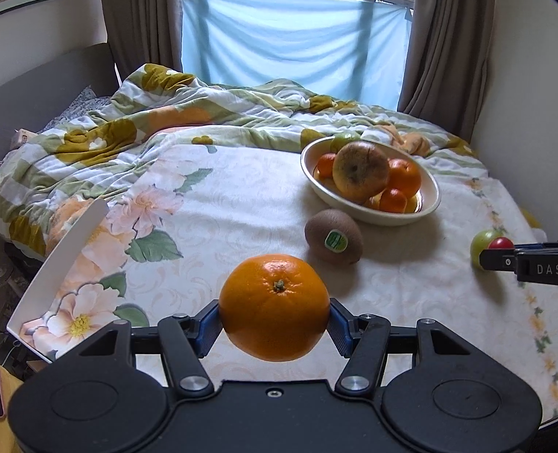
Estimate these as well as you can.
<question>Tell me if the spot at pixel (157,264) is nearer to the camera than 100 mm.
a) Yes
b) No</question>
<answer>b) No</answer>
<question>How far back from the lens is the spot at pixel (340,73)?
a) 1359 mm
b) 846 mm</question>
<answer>a) 1359 mm</answer>
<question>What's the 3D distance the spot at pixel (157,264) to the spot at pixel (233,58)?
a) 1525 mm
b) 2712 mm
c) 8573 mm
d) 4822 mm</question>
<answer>a) 1525 mm</answer>
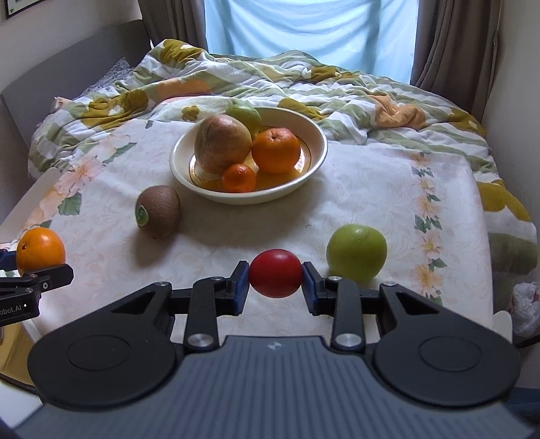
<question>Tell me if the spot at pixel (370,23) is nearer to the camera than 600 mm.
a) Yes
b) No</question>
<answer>b) No</answer>
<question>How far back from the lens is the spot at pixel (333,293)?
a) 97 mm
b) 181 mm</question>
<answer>a) 97 mm</answer>
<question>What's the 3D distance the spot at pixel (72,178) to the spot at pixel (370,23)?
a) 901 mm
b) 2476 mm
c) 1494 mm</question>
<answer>c) 1494 mm</answer>
